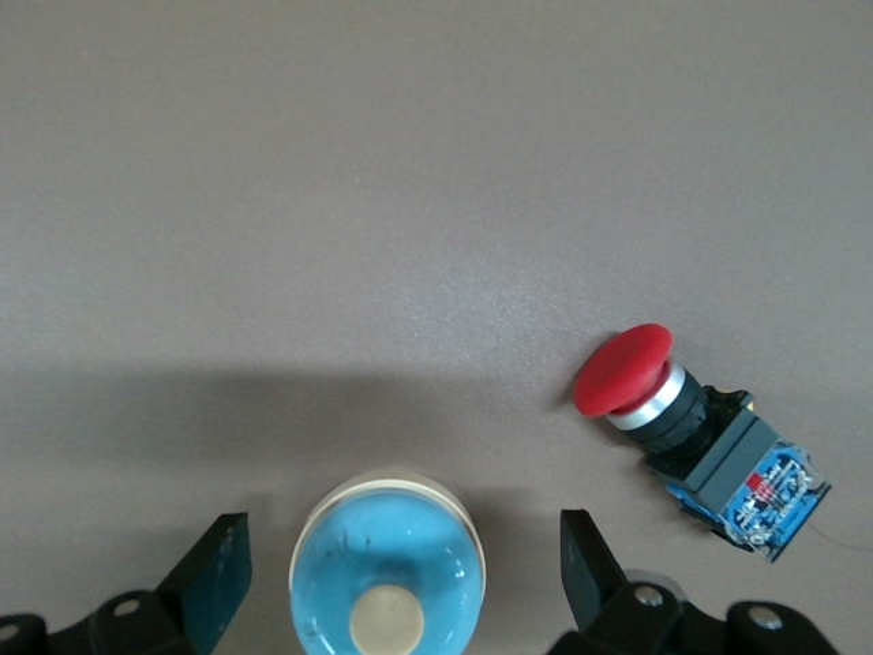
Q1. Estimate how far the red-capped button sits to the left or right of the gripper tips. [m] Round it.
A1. I need to move sideways to line up with the red-capped button, and the move is 0.07 m to the right.

